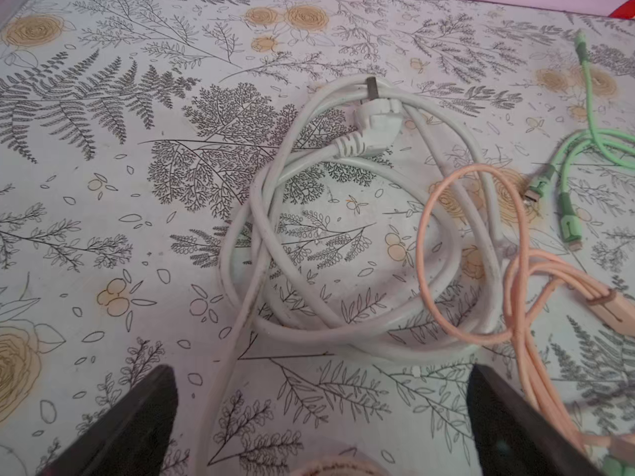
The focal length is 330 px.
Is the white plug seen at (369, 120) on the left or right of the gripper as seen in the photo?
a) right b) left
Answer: a
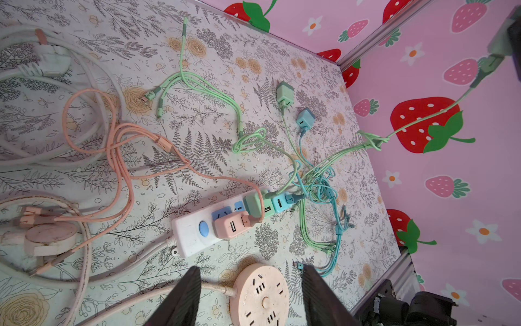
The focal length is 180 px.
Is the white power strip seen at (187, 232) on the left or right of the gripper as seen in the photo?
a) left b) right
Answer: a
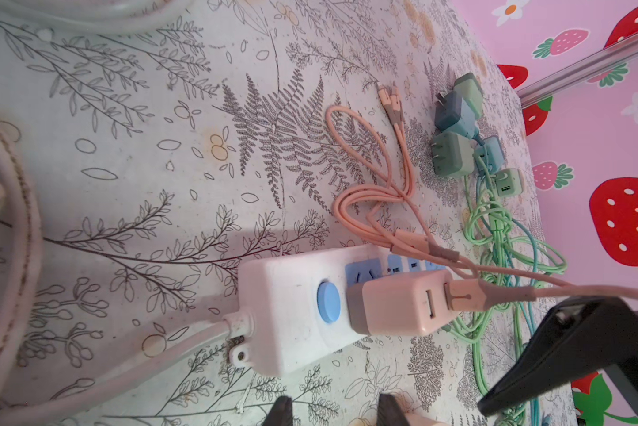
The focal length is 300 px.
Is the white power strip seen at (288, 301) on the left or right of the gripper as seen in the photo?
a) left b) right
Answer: a
